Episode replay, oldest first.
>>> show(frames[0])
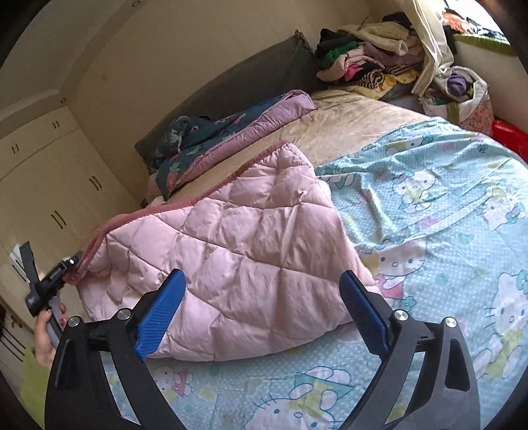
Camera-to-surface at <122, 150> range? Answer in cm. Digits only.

214

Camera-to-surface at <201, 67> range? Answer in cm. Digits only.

163

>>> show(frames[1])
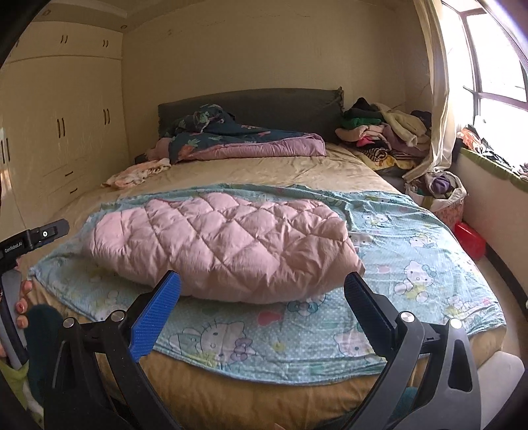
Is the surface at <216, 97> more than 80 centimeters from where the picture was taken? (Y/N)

Y

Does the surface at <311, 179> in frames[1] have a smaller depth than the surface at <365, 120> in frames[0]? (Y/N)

N

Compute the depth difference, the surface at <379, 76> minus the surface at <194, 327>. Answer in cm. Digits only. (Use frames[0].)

78

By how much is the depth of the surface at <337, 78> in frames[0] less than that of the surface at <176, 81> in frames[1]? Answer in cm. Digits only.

78

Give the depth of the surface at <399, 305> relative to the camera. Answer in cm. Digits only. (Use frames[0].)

17

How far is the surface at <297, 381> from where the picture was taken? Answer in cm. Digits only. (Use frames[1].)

20

